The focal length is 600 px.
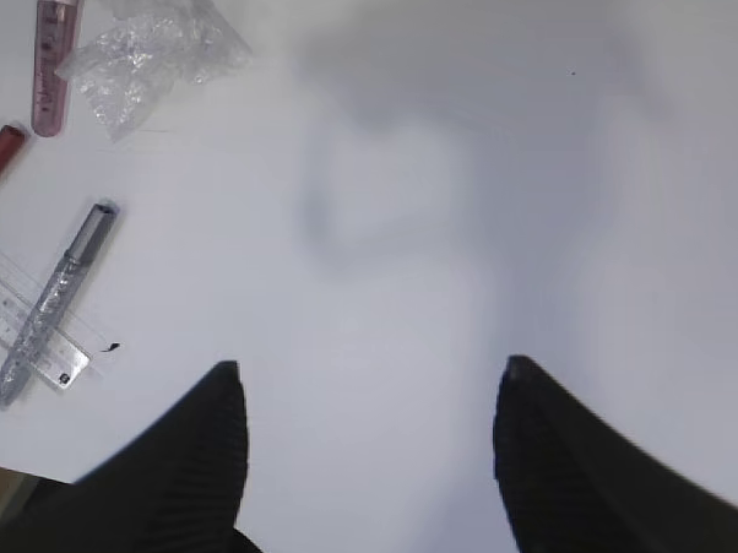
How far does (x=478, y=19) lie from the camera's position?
0.296 metres

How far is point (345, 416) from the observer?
33.9 centimetres

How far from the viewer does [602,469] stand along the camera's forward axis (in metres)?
0.079

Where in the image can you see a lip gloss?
(55, 53)

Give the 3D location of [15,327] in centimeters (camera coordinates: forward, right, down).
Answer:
(33.3, -19.3, 2.8)

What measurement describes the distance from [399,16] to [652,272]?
184mm

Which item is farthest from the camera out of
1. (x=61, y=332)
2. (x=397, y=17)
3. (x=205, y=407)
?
(x=61, y=332)

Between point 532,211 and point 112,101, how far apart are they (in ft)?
0.750

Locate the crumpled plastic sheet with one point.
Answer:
(144, 45)

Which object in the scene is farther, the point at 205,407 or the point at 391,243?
the point at 391,243

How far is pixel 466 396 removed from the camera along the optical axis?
1.085ft

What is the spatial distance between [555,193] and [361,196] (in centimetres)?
10.1

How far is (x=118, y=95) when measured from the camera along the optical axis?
31.7cm

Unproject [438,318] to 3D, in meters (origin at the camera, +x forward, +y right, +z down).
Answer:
(0.325, 0.037, 0.022)

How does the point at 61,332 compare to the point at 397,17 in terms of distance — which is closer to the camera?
the point at 397,17

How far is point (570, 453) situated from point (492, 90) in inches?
9.87

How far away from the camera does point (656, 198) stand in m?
0.304

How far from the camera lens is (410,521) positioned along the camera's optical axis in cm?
34.7

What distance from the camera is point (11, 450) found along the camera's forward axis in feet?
1.178
